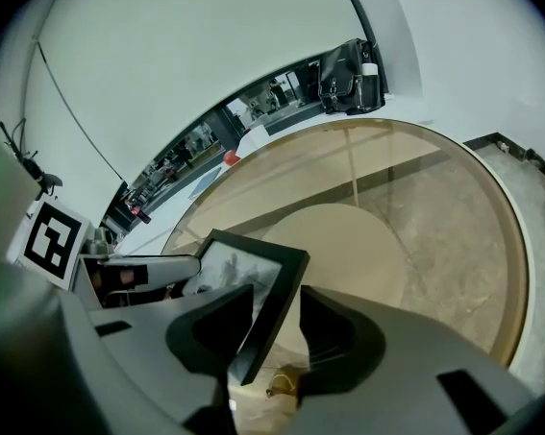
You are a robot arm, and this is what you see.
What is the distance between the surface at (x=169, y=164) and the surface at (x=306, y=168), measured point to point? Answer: 1370 millimetres
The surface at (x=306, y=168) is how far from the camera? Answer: 447 millimetres
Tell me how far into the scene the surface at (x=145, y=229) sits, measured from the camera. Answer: 906 millimetres
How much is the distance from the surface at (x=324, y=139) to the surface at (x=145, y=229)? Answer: 1262 millimetres
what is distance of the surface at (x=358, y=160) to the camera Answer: 364 millimetres
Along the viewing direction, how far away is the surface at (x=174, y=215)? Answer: 707 millimetres
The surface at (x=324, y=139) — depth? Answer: 368 millimetres
